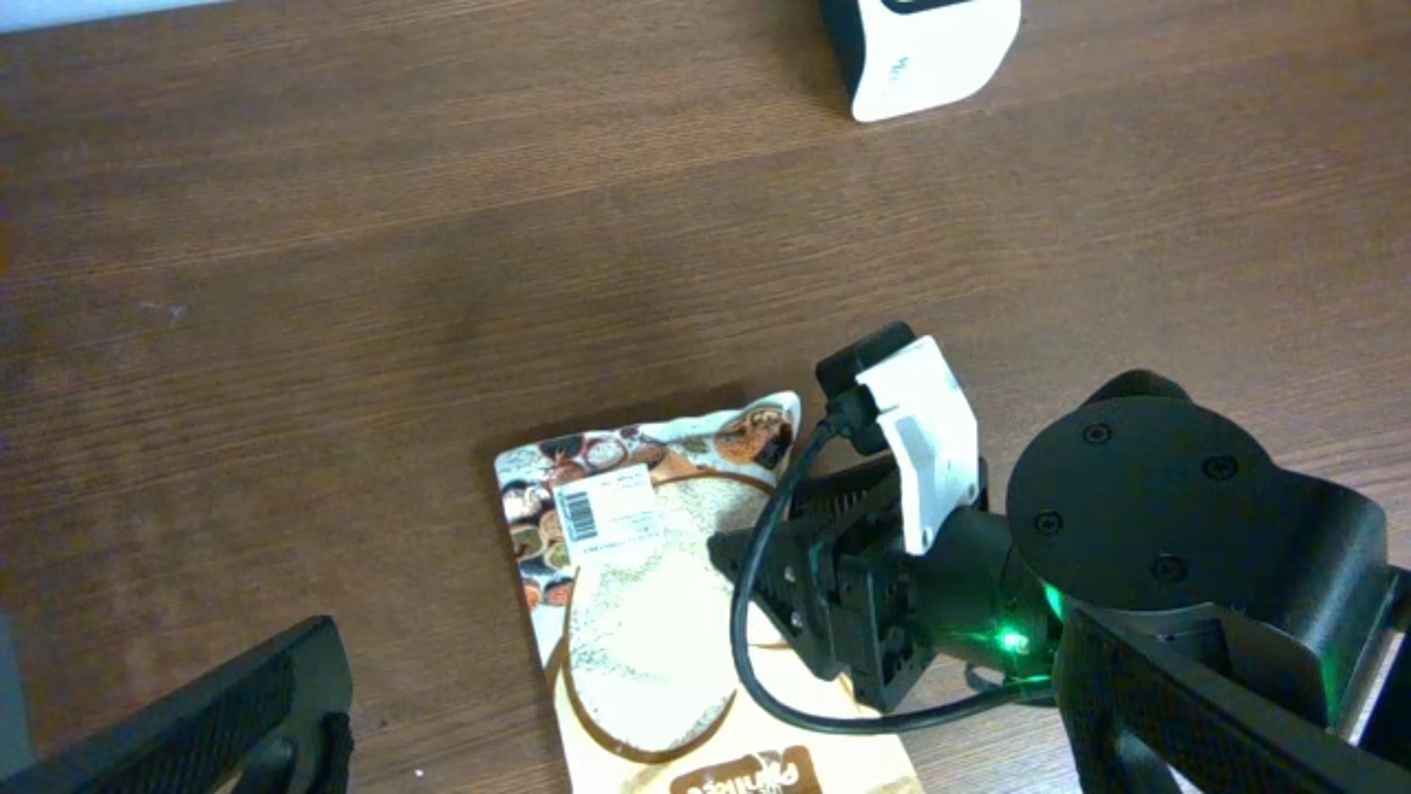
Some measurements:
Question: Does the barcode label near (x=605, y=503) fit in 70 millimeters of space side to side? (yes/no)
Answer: yes

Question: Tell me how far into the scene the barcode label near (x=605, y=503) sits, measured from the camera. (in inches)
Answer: around 14.1 inches

